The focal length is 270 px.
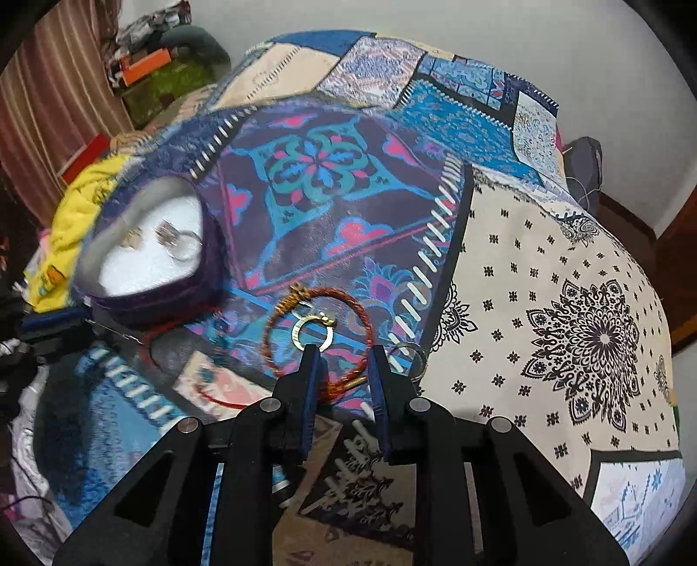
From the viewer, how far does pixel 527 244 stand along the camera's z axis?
0.151 meters

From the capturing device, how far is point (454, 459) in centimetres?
5.4

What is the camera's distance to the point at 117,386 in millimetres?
108

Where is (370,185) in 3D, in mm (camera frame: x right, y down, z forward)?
(20, -67, 165)

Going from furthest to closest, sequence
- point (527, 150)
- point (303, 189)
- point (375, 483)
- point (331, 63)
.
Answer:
point (331, 63), point (527, 150), point (303, 189), point (375, 483)

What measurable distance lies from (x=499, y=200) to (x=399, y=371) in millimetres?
134

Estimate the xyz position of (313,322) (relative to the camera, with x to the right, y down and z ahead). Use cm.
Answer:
(-1.4, 1.8, 14.3)

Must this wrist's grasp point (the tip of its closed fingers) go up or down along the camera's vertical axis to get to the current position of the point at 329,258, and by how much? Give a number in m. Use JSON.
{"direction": "up", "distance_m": 0.053}

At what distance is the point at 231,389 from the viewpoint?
12.0 cm

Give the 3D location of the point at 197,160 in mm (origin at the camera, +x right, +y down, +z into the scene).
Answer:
(-129, -116, 200)

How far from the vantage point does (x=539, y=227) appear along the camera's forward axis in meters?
0.154

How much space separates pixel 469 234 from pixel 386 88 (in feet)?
1.379

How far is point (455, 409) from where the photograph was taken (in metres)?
0.116

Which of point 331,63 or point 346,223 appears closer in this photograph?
point 346,223

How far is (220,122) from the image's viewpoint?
0.210 meters

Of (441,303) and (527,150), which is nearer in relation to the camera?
(441,303)

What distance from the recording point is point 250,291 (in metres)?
0.152

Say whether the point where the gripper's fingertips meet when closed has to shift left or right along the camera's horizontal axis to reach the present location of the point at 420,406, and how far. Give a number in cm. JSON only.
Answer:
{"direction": "right", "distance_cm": 2.4}

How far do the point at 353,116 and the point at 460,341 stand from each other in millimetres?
204

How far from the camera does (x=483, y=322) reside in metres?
0.138

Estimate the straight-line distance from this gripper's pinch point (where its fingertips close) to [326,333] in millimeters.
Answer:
19

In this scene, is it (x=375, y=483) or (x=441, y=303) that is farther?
(x=441, y=303)

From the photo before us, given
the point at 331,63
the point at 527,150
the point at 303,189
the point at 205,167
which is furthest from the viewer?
the point at 331,63

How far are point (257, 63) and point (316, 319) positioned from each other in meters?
0.596

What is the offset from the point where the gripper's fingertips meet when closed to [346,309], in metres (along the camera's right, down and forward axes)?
(0.002, -0.025, 0.017)

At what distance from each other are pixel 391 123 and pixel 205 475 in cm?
27.2

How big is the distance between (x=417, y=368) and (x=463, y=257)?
7.1cm
